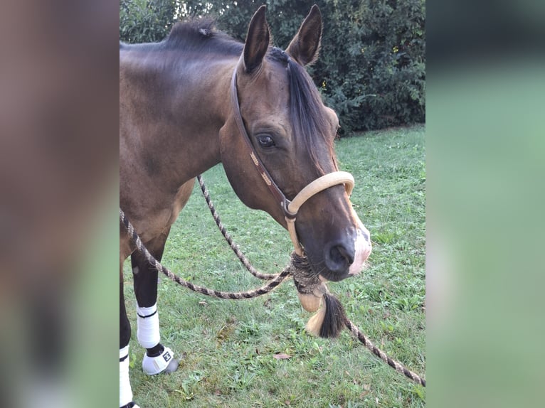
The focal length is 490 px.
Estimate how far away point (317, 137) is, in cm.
109.4
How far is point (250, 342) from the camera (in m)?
1.881
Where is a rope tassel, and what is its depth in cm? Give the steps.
Location: (317, 301)
Endpoints: (293, 252), (335, 337)
Span in pixels = √((335 - 293)² + (337 - 252)²) = 95 px
Physical span ≈ 24.0 cm
Depth = focal length × physical span / span in pixels = 490 × 24.0 / 95 = 123.8 cm
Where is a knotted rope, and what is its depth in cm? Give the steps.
Location: (301, 279)
Endpoints: (119, 211), (425, 379)
Span in pixels = √((425 - 119)² + (379 - 211)²) = 349 px
Physical span ≈ 88.1 cm
Depth = focal length × physical span / span in pixels = 490 × 88.1 / 349 = 123.7 cm
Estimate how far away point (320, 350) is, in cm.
178.7
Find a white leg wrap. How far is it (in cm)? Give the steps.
Location: (148, 326)
Endpoints: (147, 307), (149, 347)
Span in pixels = √((149 - 147)² + (347 - 307)²) = 40 px
Physical span ≈ 14.0 cm
Depth = focal length × physical span / span in pixels = 490 × 14.0 / 40 = 171.5 cm
